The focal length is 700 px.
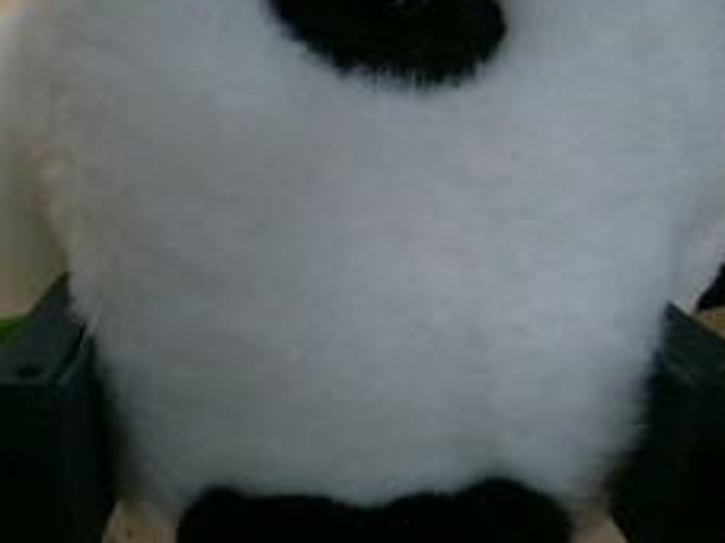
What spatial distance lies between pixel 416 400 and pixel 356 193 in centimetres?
2.5

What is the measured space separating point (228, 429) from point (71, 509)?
0.02 m

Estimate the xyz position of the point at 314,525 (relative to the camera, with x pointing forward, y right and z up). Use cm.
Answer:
(7.4, -0.5, -2.8)

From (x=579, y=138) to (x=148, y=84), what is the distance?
5.2 cm

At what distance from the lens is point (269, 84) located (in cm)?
8.2

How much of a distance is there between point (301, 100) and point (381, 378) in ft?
0.11

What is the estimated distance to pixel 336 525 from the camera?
0.243 feet

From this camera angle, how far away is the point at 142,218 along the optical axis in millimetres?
75

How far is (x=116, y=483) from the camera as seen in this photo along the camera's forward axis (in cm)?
8.2

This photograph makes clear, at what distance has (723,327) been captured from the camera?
0.21m

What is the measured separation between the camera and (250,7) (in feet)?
0.28

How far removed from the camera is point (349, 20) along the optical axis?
8.8 cm

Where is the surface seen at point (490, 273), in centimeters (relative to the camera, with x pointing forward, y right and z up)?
(7.6, 1.3, 0.0)

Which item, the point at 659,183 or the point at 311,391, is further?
the point at 659,183

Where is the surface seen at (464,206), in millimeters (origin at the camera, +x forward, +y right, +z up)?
(83, 12, 8)

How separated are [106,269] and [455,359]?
4.1 cm

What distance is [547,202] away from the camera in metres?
0.09

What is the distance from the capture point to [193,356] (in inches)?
2.95

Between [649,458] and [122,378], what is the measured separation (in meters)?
0.06
